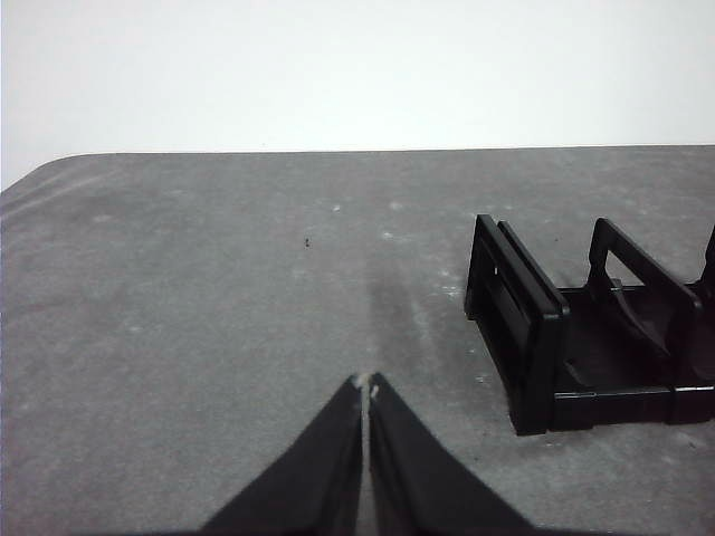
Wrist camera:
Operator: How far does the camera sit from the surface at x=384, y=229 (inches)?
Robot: 19.6 in from the camera.
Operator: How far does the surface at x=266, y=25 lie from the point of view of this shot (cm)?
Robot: Looks like 63.7 cm.
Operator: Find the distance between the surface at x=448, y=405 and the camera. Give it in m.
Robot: Looks like 0.293 m.
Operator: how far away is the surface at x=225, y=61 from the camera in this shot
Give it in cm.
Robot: Somewhere near 65.6 cm.
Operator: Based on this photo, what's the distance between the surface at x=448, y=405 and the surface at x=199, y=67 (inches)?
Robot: Roughly 22.2 in in a straight line.
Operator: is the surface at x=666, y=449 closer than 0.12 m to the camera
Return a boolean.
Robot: False
